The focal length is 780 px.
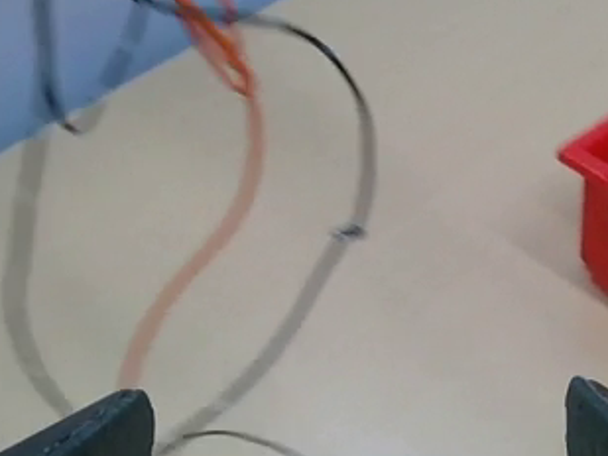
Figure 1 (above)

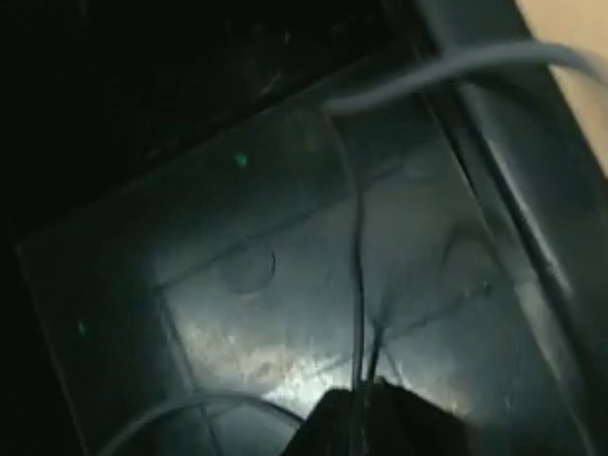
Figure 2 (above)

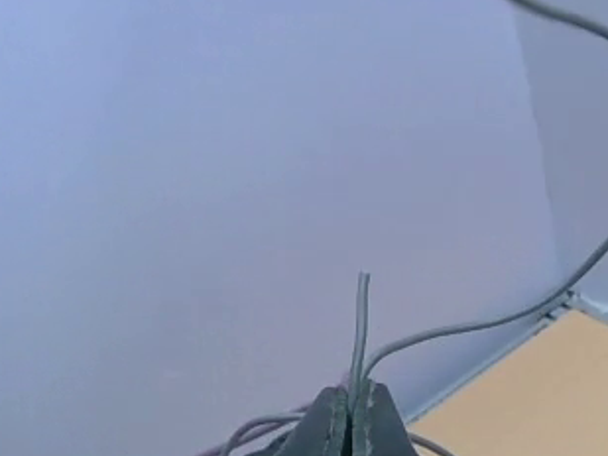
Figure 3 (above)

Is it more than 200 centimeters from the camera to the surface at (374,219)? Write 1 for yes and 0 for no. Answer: 0
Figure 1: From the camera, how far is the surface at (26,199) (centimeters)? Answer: Around 59.7 centimeters.
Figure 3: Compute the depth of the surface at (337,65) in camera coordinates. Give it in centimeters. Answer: Around 78.4 centimeters.
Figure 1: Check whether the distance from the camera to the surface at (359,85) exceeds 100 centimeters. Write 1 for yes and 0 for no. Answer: 0
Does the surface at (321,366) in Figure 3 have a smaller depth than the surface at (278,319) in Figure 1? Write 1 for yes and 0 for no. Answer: 0
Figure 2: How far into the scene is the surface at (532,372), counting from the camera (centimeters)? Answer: Around 14.4 centimeters.
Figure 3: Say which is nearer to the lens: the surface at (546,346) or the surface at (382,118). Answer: The surface at (382,118).
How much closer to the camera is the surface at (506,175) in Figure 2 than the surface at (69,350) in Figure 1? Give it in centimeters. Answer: 39.0 centimeters.
